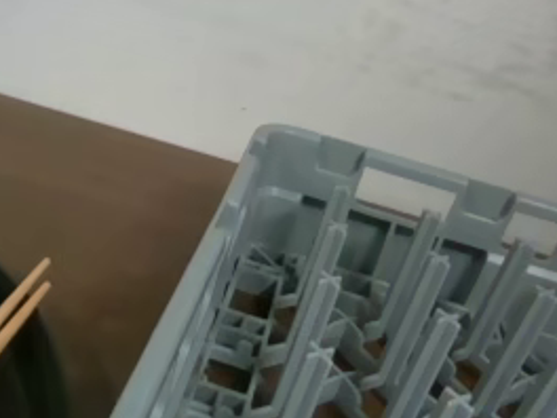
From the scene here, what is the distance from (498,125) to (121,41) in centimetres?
33.4

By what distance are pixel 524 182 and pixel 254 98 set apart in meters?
0.243

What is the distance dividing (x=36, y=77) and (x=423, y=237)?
0.399 metres

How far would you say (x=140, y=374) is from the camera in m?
0.211

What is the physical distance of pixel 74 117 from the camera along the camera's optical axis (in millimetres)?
636

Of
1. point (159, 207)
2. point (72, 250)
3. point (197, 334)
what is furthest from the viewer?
point (159, 207)

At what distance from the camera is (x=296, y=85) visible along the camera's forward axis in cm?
60.7

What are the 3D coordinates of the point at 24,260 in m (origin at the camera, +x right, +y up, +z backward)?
(-0.161, -0.033, -0.417)

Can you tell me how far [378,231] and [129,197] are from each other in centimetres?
19.2

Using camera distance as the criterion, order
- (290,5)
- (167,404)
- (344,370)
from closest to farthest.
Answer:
(167,404)
(344,370)
(290,5)

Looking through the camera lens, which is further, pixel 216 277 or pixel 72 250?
pixel 72 250

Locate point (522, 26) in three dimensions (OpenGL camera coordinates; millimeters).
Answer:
(189, 144, -572)

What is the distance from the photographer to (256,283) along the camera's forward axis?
1.462 ft

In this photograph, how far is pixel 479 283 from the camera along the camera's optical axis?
47.3 cm

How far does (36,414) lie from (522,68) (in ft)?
1.524

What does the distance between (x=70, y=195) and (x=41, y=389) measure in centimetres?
22.1

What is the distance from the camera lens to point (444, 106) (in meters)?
0.603

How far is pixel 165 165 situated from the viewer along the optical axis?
1.955ft

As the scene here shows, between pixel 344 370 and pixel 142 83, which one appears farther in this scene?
pixel 142 83

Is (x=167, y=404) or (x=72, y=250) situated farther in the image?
(x=72, y=250)

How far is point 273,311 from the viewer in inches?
16.39

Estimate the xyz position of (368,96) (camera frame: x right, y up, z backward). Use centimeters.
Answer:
(7.4, 9.7, -60.5)

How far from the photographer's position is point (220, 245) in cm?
29.6
